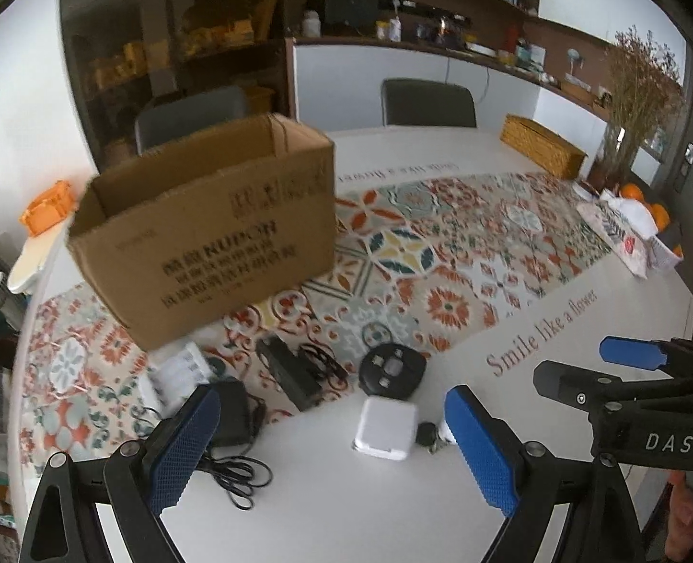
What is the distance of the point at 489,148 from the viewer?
699 millimetres

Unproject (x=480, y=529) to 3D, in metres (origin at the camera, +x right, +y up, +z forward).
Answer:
(0.115, -0.198, 0.157)

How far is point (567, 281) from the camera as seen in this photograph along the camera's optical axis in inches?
14.05

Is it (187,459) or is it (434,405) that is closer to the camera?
(187,459)

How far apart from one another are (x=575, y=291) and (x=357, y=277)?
0.33 metres

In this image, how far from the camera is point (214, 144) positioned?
0.957 ft

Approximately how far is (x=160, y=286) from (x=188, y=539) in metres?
0.22

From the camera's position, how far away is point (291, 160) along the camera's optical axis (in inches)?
8.41

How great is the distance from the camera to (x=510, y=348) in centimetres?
27.8

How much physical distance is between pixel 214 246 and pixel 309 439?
0.580 ft

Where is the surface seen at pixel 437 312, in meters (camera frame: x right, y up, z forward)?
(0.099, -0.032, 0.307)

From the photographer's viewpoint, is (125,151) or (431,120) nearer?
(431,120)

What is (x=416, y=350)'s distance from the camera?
0.27 metres

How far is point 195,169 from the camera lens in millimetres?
297

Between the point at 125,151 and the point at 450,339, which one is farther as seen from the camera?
the point at 125,151

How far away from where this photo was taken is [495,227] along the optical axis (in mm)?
425

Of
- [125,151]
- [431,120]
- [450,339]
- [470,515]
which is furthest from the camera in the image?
[125,151]

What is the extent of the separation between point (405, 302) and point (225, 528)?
0.919 ft

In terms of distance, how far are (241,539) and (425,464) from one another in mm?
162

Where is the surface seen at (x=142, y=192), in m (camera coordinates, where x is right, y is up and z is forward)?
(-0.233, 0.109, 0.271)

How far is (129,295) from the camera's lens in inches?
7.81

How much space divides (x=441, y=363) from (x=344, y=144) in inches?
20.62

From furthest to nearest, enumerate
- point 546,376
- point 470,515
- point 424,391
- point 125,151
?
point 125,151, point 424,391, point 470,515, point 546,376
